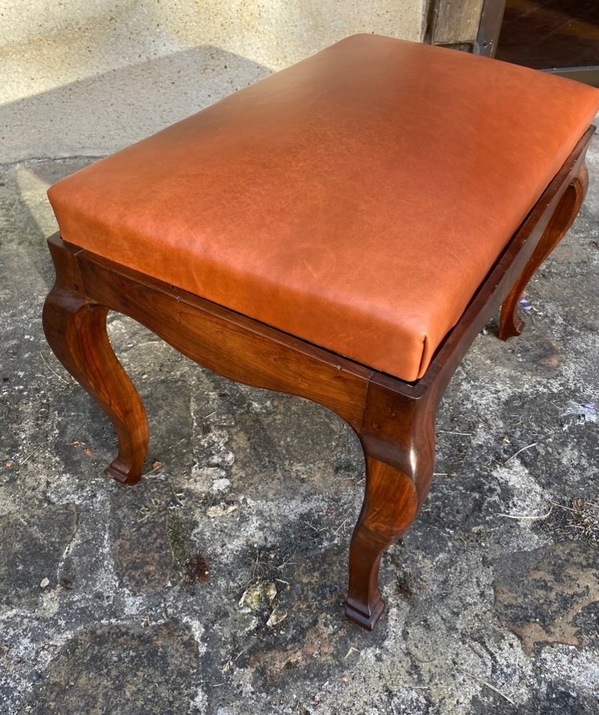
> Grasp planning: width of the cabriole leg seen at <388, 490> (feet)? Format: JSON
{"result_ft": 0.3}
